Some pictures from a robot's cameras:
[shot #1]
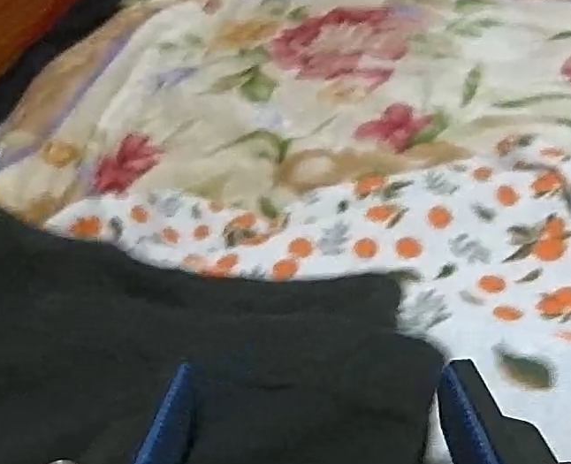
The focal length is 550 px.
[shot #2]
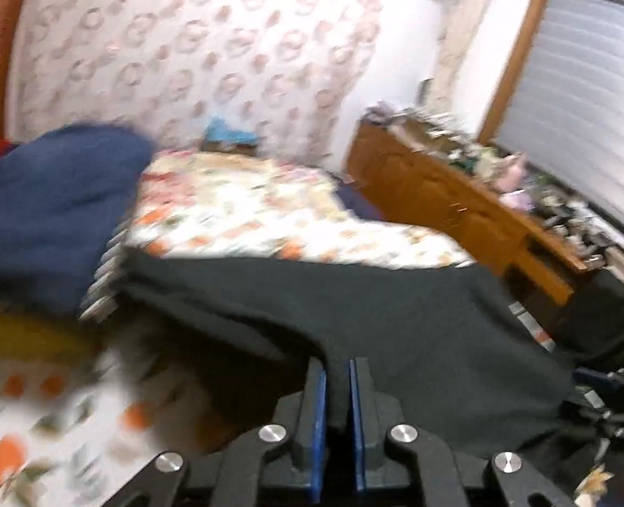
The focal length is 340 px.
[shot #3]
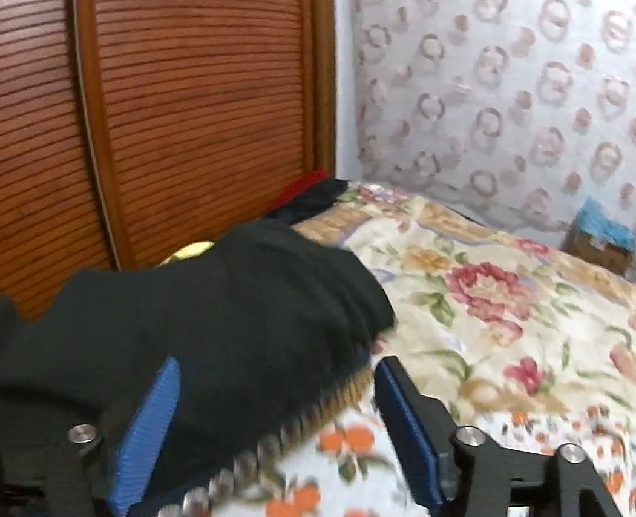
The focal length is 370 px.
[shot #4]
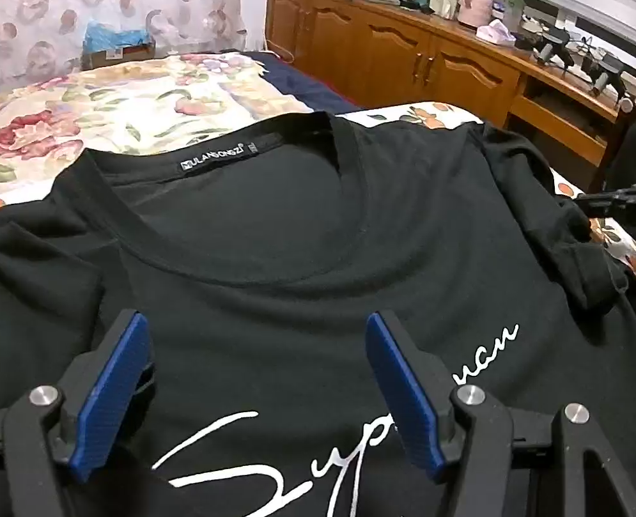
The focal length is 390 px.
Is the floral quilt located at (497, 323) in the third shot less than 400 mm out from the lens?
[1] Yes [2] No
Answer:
2
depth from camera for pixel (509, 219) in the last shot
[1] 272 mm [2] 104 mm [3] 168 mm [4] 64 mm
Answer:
1
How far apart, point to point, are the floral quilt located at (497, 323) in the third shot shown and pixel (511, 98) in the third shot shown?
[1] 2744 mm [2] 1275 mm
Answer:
2
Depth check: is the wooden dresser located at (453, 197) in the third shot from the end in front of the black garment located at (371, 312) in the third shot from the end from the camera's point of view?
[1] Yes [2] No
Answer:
2
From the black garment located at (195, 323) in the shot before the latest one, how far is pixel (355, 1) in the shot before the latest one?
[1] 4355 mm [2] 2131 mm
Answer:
2
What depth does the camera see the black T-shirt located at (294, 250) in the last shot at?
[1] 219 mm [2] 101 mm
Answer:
1
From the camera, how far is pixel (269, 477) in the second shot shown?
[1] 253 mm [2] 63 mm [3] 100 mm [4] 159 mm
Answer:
2
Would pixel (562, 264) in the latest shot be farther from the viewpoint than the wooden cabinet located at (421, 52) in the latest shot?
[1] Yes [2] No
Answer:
2
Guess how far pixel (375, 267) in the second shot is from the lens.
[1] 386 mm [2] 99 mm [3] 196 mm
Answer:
1
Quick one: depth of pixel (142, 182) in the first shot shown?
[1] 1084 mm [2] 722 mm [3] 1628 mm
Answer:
2
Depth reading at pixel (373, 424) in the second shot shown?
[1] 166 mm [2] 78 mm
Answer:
2
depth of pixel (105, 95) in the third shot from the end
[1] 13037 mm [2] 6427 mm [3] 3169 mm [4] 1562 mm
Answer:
4
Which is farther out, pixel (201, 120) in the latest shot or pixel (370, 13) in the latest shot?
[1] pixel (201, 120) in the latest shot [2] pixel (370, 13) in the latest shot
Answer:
2
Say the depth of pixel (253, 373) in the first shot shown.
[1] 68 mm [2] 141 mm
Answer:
2
